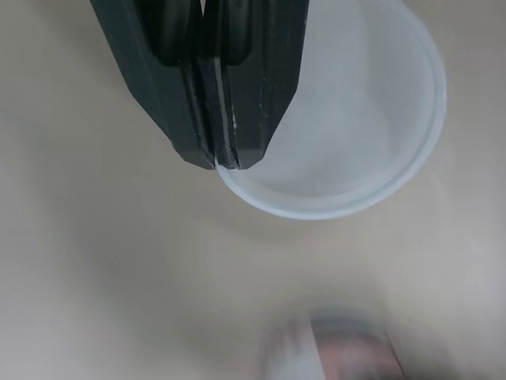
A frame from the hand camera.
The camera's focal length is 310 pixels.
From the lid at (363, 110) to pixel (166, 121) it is 64 millimetres.
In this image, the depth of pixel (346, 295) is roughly 157 millimetres.
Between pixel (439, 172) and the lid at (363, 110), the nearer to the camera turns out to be the lid at (363, 110).
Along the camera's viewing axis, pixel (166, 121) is 67 millimetres out.
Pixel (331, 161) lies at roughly 102 millimetres from the camera.
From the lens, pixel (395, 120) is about 98 millimetres away.
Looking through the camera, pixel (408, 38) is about 87 millimetres away.
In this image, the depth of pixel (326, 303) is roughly 157 millimetres.
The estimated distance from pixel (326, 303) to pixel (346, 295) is 11 millimetres.
